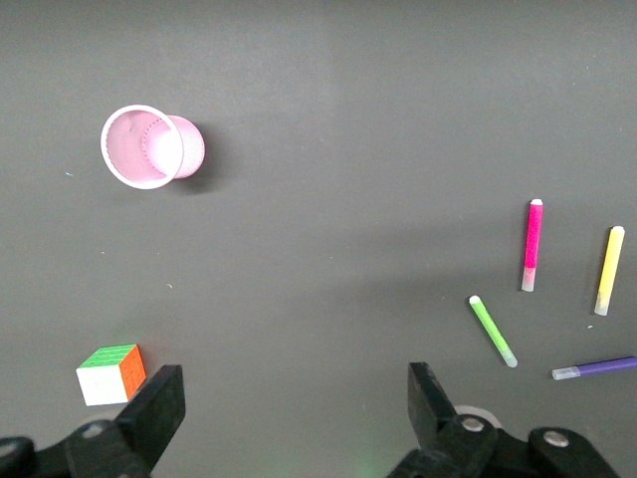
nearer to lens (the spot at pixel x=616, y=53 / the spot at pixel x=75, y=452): The spot at pixel x=75, y=452
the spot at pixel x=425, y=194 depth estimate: 20.8in
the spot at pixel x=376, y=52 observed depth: 19.0in
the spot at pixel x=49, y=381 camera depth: 23.7in
